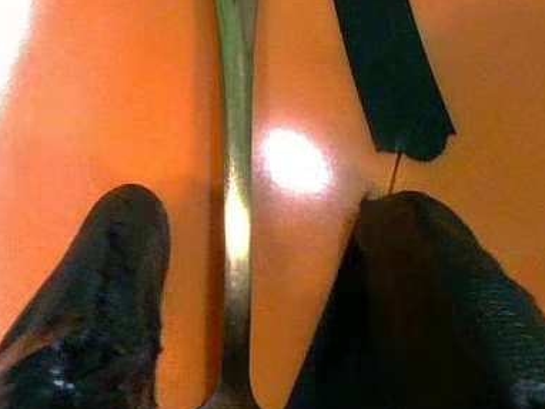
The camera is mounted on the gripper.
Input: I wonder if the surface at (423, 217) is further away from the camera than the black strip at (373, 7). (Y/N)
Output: N.
